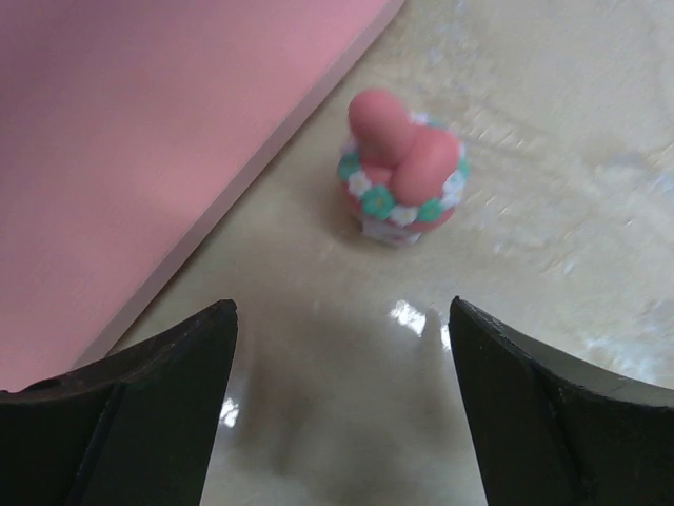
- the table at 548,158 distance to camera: 18 cm
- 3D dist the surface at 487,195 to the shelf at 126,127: 15 cm
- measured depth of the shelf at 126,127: 16 cm
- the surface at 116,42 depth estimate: 17 cm
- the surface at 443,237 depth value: 18 cm
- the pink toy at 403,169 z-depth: 12 cm
